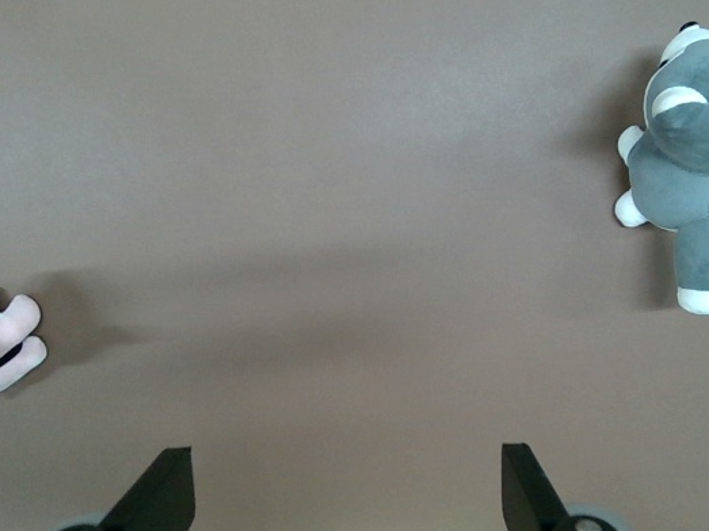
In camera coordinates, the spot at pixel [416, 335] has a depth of 63.4 cm.
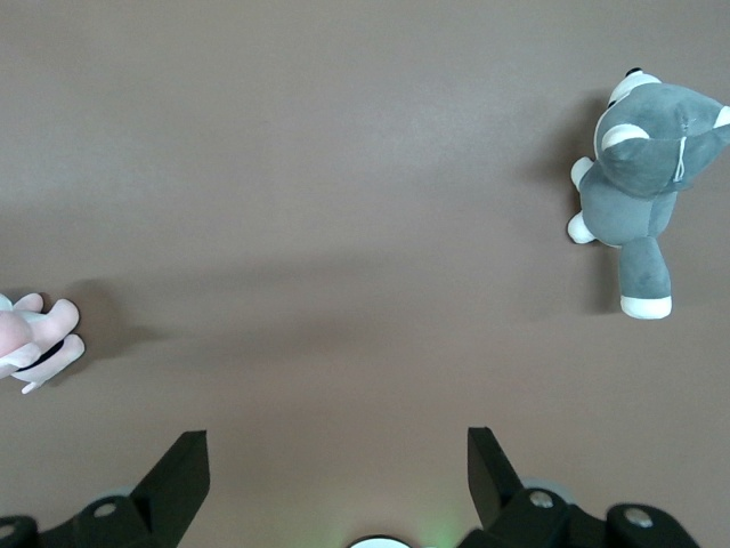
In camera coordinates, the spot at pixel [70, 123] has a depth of 59.2 cm.
